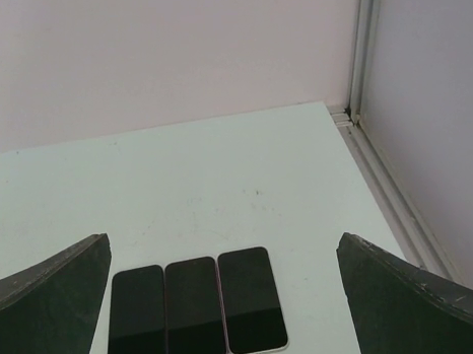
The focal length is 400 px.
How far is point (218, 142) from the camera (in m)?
0.734
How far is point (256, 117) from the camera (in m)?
0.779
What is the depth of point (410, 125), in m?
0.613
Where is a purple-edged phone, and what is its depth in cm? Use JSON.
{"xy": [195, 314], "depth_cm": 48.4}
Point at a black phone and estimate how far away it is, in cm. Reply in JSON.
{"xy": [136, 330], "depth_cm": 48.1}
